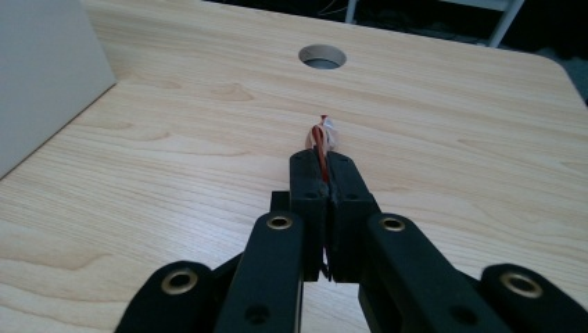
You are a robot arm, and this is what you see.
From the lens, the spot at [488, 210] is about 8 inches away.
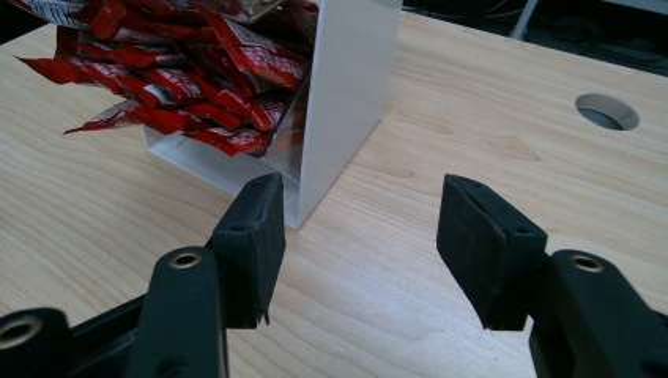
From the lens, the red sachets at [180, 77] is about 6 inches away.
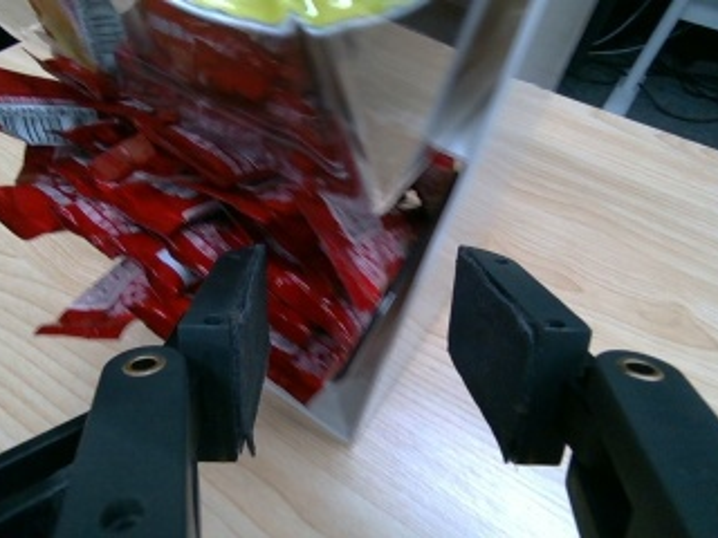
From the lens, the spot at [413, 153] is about 4 inches away.
